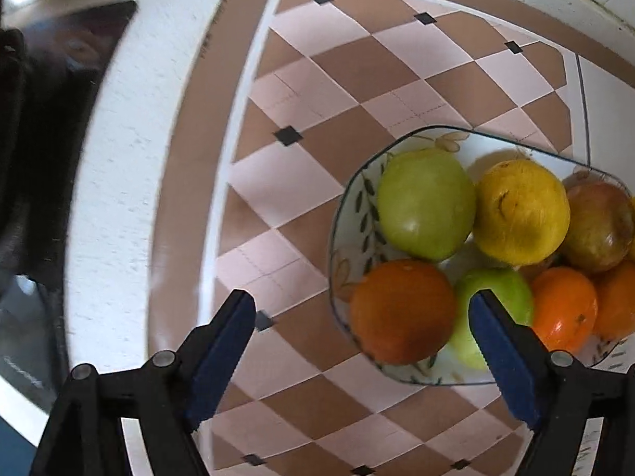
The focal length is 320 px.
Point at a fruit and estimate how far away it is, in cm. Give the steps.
Location: (426, 191)
Edge pixels: (413, 255), (439, 149)
Span in the image = √((439 − 413)² + (255 − 149)²) = 109 px
Actual span ≈ 5.5 cm
Distance = focal length × actual span / span in the image = 320 × 5.5 / 109 = 16.1 cm
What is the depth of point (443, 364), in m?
0.182
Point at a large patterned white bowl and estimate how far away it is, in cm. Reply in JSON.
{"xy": [359, 245], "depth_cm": 18.4}
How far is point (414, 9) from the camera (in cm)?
22.5
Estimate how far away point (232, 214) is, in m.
0.194
